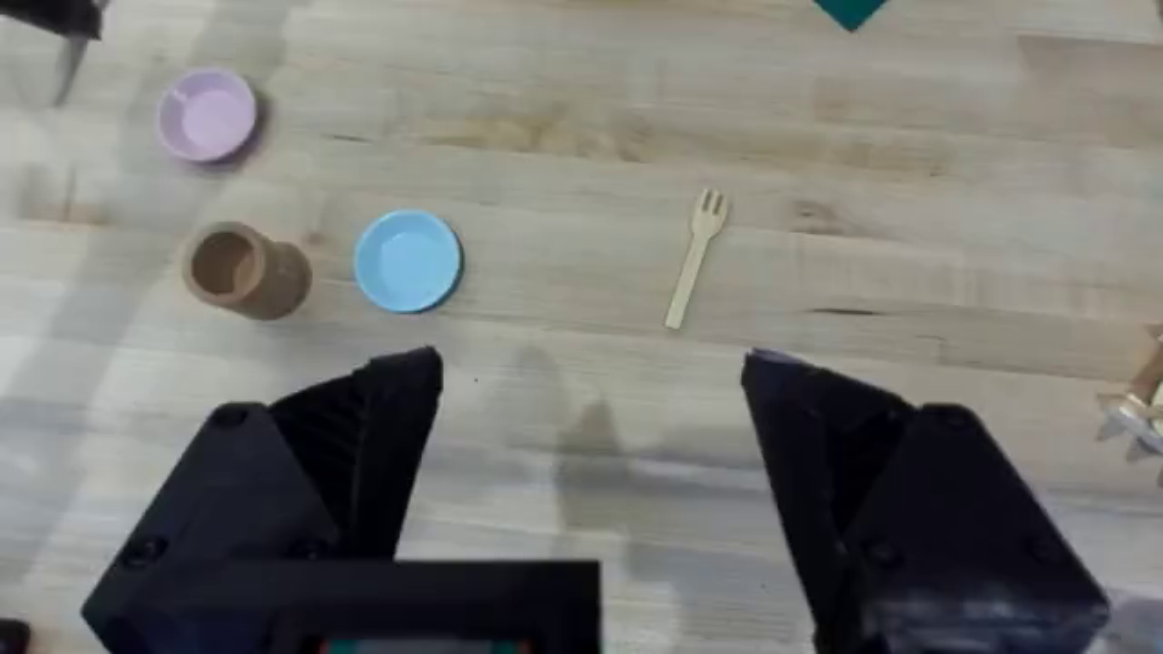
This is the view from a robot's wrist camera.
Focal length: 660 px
Give your best guess for how wide the pink plate at (208, 108) is. (Unit: centimeters)
Answer: 7.7 cm
Hey, how wide's the light-blue plate at (409, 260)? (Unit: centimeters)
Answer: 8.0 cm
What's the brown container's width? (Unit: centimeters)
Answer: 5.4 cm
What's the distance to the brown container from the camera position? (Unit: centimeters)
Answer: 48.0 cm
Between the pink plate at (208, 108) and the light-blue plate at (409, 260), how far is it? (Unit: centimeters)
Answer: 20.9 cm
